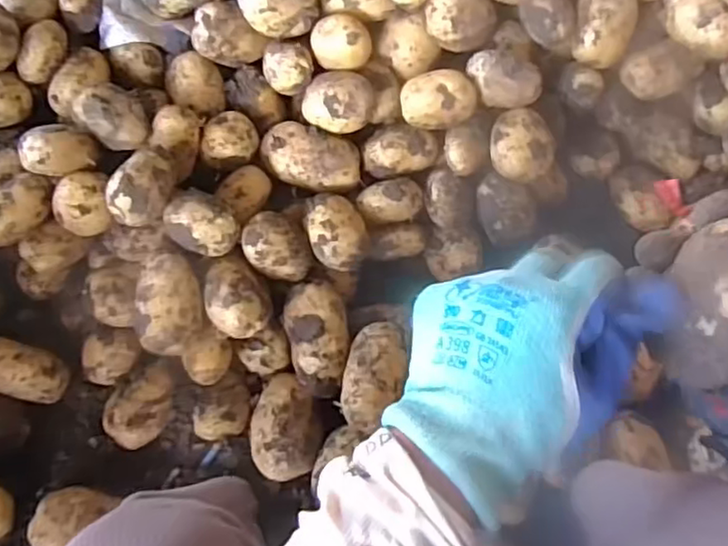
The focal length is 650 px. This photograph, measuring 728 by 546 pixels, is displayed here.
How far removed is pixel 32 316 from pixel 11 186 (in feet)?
0.664

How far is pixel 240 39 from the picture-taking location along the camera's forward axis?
0.773 metres

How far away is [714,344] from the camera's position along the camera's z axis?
0.303 meters

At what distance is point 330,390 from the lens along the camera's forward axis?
746 millimetres

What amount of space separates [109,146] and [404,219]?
0.362 m

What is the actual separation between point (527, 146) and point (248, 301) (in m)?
0.373

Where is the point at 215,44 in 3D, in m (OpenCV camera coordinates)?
(-0.181, -0.280, 0.765)

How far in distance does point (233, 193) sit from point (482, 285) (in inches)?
20.84

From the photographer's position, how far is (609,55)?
79.0cm

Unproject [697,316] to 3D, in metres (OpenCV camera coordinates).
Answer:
(0.155, 0.019, 0.304)

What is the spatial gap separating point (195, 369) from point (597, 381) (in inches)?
21.64

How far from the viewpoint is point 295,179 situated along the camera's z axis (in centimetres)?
79.6

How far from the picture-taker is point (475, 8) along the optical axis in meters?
0.748

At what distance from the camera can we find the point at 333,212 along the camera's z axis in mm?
766

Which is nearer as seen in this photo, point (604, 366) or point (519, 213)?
point (604, 366)

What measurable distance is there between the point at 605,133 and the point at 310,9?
1.374 ft

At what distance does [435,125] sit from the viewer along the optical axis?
2.522ft

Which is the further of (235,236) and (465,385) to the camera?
(235,236)

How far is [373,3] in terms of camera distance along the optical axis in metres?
0.772

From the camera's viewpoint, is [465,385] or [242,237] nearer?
[465,385]

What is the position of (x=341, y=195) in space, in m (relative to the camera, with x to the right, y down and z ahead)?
(-0.028, -0.098, 0.800)
